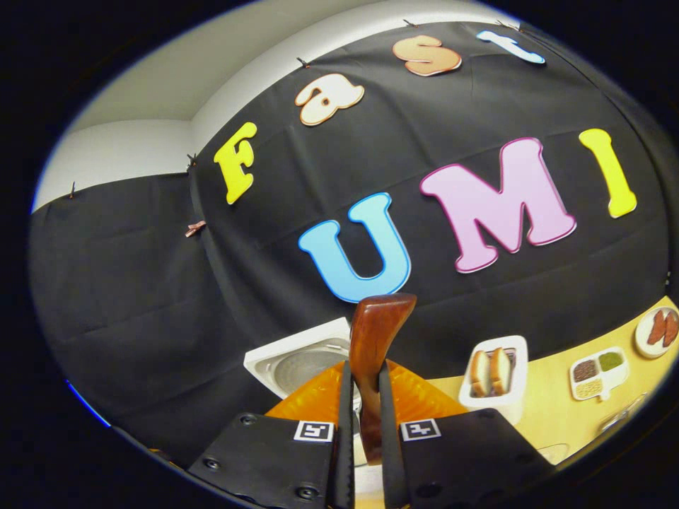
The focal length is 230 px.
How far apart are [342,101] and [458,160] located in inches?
17.68

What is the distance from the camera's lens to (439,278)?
588mm

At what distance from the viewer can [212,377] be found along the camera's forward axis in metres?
0.810

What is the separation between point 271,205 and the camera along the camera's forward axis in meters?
0.800

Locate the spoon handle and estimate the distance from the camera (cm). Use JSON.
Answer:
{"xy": [374, 339], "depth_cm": 10.8}

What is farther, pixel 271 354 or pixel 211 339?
pixel 211 339

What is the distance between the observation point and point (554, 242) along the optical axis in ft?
1.288

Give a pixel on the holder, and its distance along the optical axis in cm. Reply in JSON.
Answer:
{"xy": [496, 372], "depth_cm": 28.3}

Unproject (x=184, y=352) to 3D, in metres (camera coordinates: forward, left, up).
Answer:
(0.805, 0.759, -0.516)

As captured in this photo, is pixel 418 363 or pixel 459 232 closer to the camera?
pixel 459 232

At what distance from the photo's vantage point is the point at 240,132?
32.25 inches

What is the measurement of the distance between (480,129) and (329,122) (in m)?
0.470

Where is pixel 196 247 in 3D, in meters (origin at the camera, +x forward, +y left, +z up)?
(1.033, 0.761, 0.048)

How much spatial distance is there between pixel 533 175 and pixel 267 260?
3.040ft

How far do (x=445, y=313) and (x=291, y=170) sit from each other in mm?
739

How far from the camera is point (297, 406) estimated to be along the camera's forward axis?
81mm

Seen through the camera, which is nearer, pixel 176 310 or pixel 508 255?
pixel 508 255

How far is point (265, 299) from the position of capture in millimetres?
875

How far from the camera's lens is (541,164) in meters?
0.363
